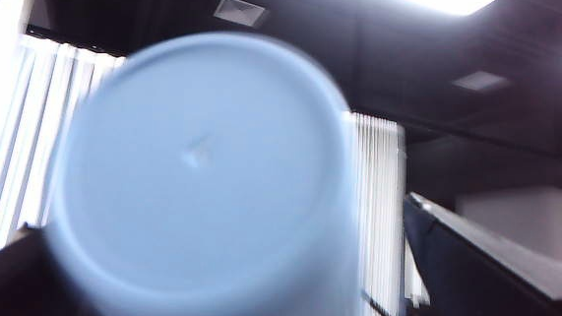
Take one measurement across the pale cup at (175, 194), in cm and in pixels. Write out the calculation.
Physical size ≈ 5.9 cm
Edges: (51, 194), (356, 194)
Size in the image = 356 - 51 = 305 px
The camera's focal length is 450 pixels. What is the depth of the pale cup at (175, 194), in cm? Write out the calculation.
Depth = focal length × physical size / size in the image = 450 × 5.9 / 305 = 8.7 cm
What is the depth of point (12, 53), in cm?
270.4
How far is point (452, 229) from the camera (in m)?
0.104
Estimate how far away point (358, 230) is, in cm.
9.5
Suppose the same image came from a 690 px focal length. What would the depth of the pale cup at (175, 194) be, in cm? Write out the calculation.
Depth = focal length × physical size / size in the image = 690 × 5.9 / 305 = 13.3 cm
